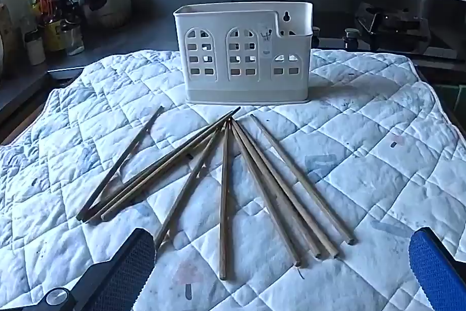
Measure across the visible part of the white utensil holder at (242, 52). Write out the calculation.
Physical size ≈ 18.8 cm
Edges: (180, 53), (310, 53)
Apparent size = 310 - 180 = 130 px
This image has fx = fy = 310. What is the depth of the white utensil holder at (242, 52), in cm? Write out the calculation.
Depth = focal length * physical size / apparent size = 310 * 18.8 / 130 = 44.8 cm
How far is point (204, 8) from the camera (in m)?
0.441
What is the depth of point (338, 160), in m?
0.360
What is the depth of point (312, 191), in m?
0.314
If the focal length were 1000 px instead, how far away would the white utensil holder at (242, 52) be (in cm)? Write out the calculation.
Depth = focal length * physical size / apparent size = 1000 * 18.8 / 130 = 144.6 cm
